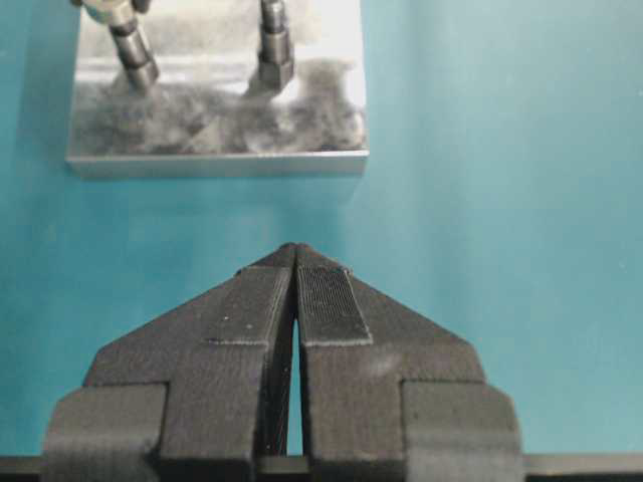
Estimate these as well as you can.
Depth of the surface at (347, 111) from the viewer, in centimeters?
Roughly 31.8 centimeters
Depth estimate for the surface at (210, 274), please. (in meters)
Roughly 0.314 meters
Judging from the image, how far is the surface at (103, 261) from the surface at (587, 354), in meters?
Roughly 0.237 meters
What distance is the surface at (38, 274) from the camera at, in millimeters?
Roughly 315 millimeters
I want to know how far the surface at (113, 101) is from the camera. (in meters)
Roughly 0.320 meters
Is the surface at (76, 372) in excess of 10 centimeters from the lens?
Yes
